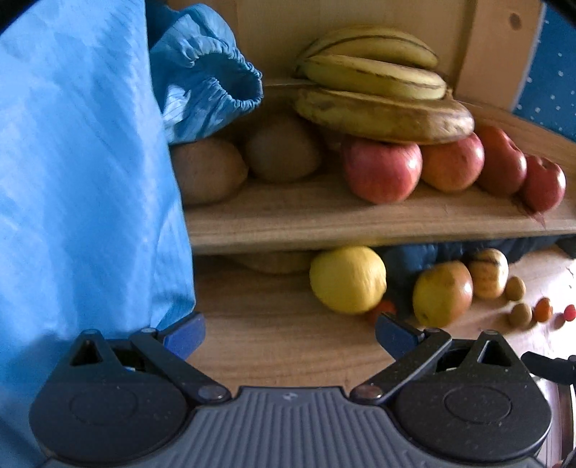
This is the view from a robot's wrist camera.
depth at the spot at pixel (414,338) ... 9.6 centimeters.
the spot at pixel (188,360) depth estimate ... 19.0 centimeters.
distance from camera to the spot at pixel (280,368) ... 19.0 centimeters.
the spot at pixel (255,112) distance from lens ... 18.2 centimeters.
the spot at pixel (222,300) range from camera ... 22.1 centimeters.
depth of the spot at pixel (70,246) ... 10.4 centimeters.
